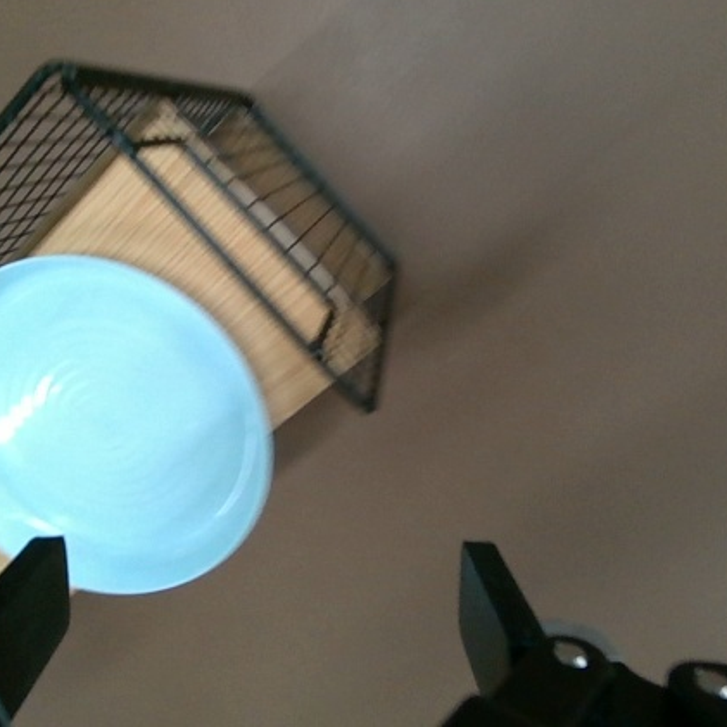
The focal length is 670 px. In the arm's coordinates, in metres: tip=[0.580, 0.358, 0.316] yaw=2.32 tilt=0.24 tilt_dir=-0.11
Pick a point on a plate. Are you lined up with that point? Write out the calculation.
Plate: pixel (94, 415)
Going straight down, the gripper lands at: (370, 295)
Offset right in the image: about -0.121 m
Offset up in the image: about -0.031 m
Image right, in the arm's axes = (cos(yaw), sin(yaw)) = (cos(2.32), sin(2.32)) = (-0.681, 0.732)
Image up, in the arm's axes = (-sin(yaw), cos(yaw)) = (-0.732, -0.681)
Move = offset right * image right + offset up * image up = -0.121 * (-0.681, 0.732) + (-0.031) * (-0.732, -0.681) = (0.105, -0.067) m
New position = tip + move = (0.580, 0.358) + (0.105, -0.067) = (0.685, 0.291) m
Distance to move = sqrt(0.105^2 + (-0.067)^2) = 0.125 m
Lined up (within 0.02 m)? 0.125 >= 0.02, so no
